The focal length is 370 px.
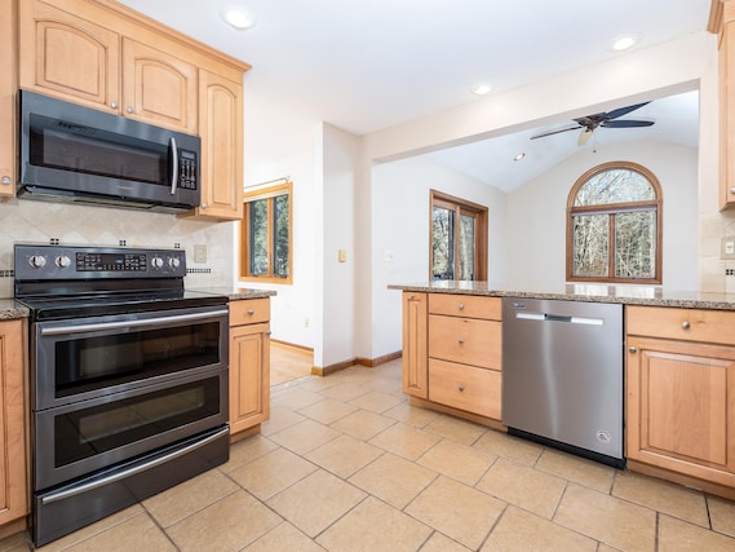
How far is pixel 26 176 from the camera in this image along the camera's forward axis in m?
1.69

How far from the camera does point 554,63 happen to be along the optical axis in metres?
2.49

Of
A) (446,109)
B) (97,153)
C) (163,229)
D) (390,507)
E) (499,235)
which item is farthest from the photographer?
(499,235)

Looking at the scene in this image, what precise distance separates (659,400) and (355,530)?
1.53 meters

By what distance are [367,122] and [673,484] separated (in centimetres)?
347

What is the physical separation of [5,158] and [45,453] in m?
1.28

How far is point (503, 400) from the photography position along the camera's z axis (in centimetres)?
223

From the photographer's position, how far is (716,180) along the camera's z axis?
2.05 metres

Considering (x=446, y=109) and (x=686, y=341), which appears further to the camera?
(x=446, y=109)

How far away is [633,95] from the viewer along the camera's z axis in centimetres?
235

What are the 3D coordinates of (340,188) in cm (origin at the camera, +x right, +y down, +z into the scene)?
(-27, -90, 375)

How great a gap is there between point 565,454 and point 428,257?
2.92 m

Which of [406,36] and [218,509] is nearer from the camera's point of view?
[218,509]

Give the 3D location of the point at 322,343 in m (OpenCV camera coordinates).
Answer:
(-0.43, 0.65, 3.58)

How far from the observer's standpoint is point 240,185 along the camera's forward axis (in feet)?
8.13

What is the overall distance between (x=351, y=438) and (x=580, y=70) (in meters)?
2.96

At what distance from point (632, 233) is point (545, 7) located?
17.2 feet

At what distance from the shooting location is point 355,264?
3.92 meters

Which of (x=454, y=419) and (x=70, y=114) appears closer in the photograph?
(x=70, y=114)

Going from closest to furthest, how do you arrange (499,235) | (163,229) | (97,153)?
1. (97,153)
2. (163,229)
3. (499,235)

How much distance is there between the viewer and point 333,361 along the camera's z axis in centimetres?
367

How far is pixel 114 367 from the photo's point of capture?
165 centimetres

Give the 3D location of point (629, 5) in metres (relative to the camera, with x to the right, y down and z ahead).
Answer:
(1.42, -1.46, 1.92)
